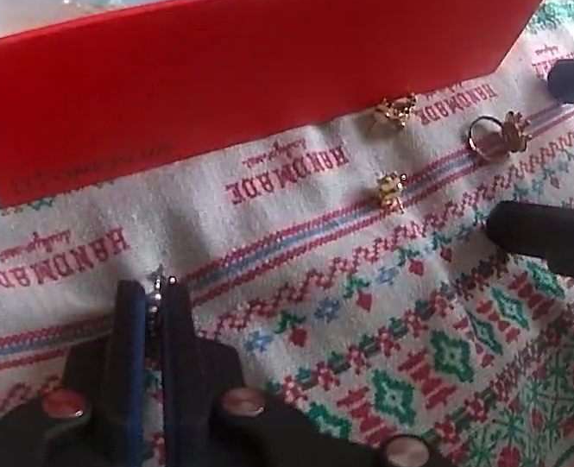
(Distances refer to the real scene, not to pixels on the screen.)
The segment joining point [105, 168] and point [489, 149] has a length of 12.5 centimeters.
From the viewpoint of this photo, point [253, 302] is 13.0 centimeters away.
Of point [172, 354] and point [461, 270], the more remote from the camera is point [461, 270].
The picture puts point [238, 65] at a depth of 11.5 centimeters.
